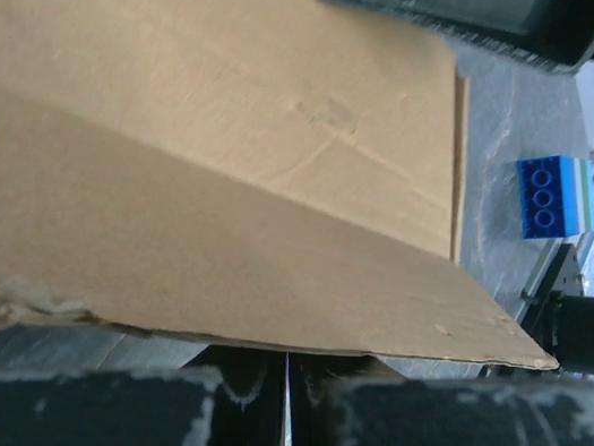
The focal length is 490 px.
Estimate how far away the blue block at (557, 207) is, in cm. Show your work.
Physical span ~ 6.3 cm
Edges: (554, 156), (560, 236)
Apparent span = sqrt((560 - 554)**2 + (236 - 156)**2) = 80 px
Depth = focal length * physical span / apparent span = 490 * 6.3 / 80 = 38.6 cm
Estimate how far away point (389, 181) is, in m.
0.172
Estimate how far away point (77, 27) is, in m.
0.101
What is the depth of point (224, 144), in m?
0.123
